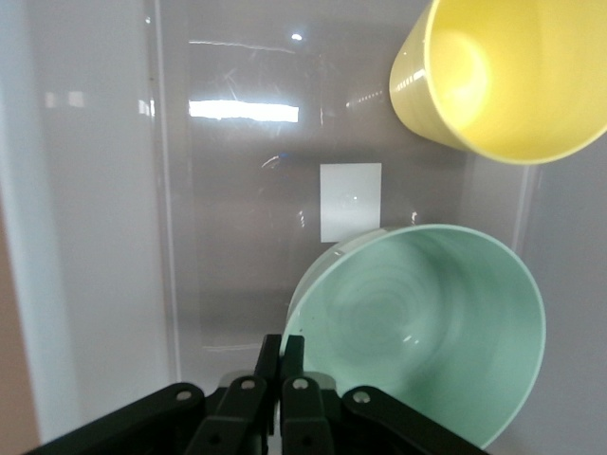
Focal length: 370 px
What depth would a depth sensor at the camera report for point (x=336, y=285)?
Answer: 20.7 cm
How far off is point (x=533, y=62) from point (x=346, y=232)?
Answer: 12.3 cm
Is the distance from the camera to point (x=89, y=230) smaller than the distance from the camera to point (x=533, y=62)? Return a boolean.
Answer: false
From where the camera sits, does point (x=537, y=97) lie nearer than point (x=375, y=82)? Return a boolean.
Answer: true
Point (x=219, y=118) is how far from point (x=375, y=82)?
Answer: 8.8 cm
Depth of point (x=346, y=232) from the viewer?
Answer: 21.9 cm
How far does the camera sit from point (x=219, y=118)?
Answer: 20.1 cm
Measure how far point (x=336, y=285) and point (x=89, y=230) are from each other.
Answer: 14.4 cm
